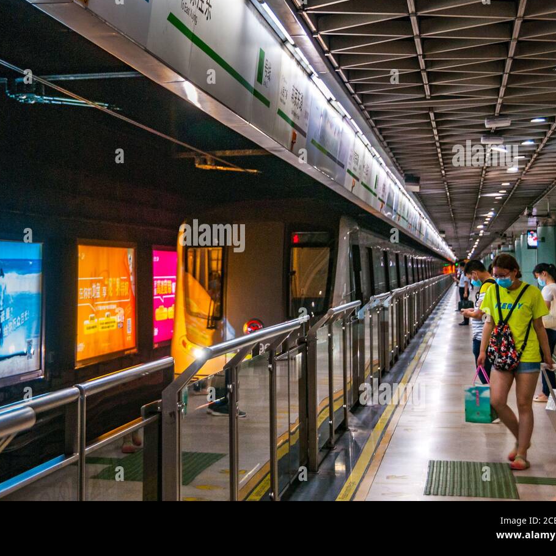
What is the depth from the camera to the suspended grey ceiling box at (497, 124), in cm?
990.2
